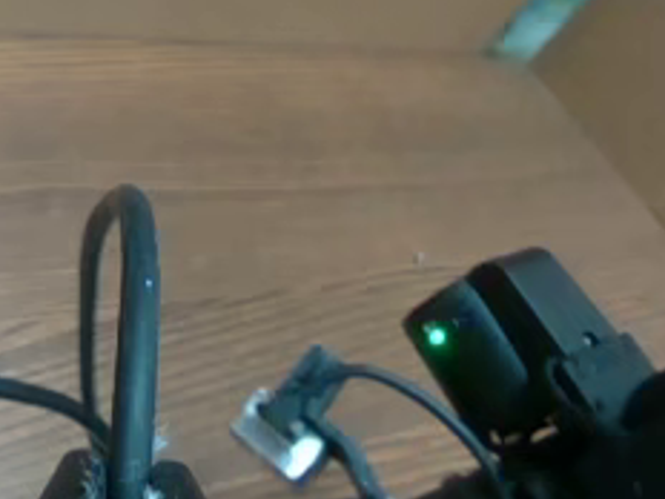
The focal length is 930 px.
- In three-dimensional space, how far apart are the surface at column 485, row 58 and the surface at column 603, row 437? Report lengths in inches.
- ~29.8 in
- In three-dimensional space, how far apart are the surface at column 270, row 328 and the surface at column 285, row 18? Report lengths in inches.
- ~13.1 in
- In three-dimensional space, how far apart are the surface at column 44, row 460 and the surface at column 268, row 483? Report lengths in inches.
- ~5.4 in
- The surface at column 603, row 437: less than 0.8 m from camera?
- yes
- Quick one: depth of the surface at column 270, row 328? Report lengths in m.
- Depth: 0.641 m.
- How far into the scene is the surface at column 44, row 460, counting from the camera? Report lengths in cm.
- 49.0 cm or so.
